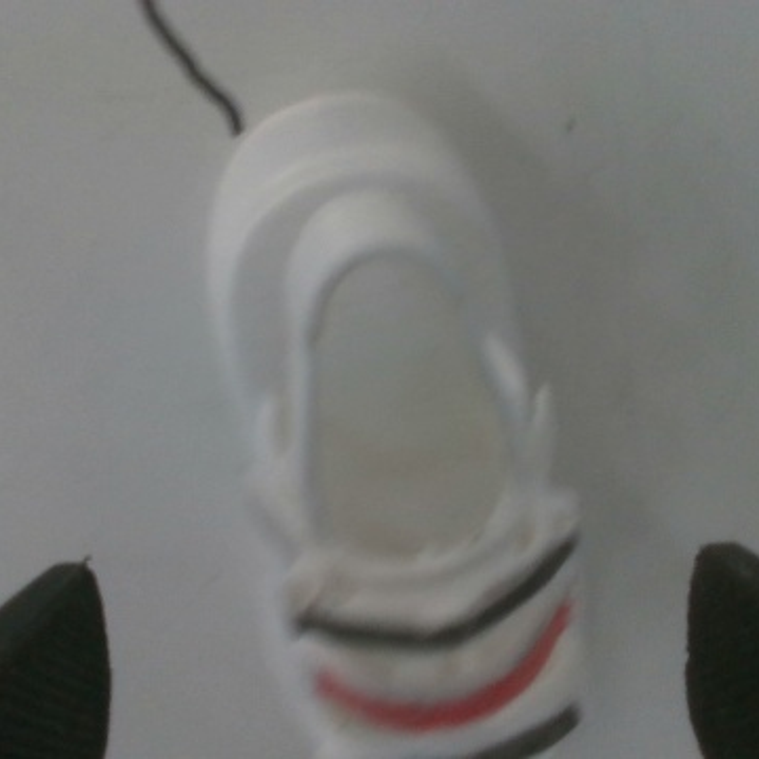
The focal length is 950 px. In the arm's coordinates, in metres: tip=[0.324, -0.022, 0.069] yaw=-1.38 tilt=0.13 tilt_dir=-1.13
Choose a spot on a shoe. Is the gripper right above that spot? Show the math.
Shoe: pixel (399, 422)
Spot straight below the gripper: (369, 489)
Offset right in the picture ≈ 0.006 m
Offset up in the picture ≈ 0.010 m
Picture right, in the arm's axes = (cos(yaw), sin(yaw)) = (cos(-1.38), sin(-1.38)) = (0.190, -0.982)
Picture up, in the arm's axes = (-sin(yaw), cos(yaw)) = (0.982, 0.190)
Move = offset right × picture right + offset up × picture up = 0.006 × (0.190, -0.982) + 0.010 × (0.982, 0.190) = (0.011, -0.004) m
Target = tip + move = (0.324, -0.022) + (0.011, -0.004) = (0.335, -0.026) m
Distance to move = √(0.011² + (-0.004)²) = 0.012 m
Lined up (within 0.02 m)? 0.012 < 0.02, so yes
